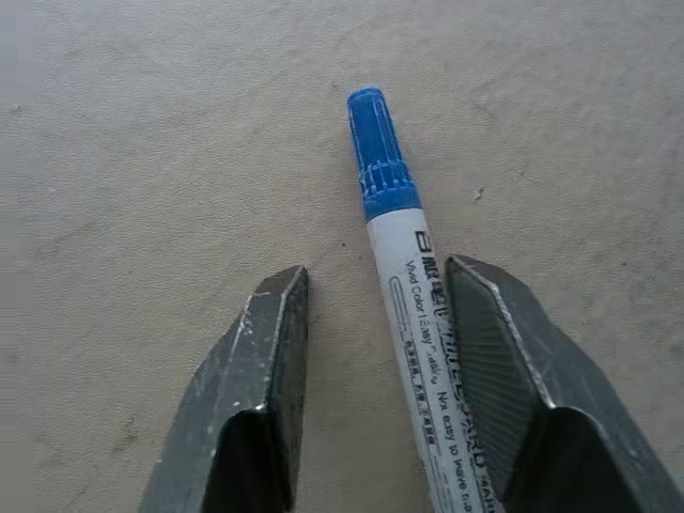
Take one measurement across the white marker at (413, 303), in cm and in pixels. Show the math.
Real span ≈ 1.2 cm
Edges: (387, 310), (444, 296)
Apparent span = √((444 − 387)² + (310 − 296)²) = 59 px
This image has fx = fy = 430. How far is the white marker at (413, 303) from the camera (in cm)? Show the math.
Distance = focal length × real span ÷ apparent span = 430 × 1.2 ÷ 59 = 8.7 cm
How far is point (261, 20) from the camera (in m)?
0.13
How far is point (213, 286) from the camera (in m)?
0.11
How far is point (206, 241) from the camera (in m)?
0.11
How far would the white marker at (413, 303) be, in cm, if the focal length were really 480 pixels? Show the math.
Distance = focal length × real span ÷ apparent span = 480 × 1.2 ÷ 59 = 9.8 cm
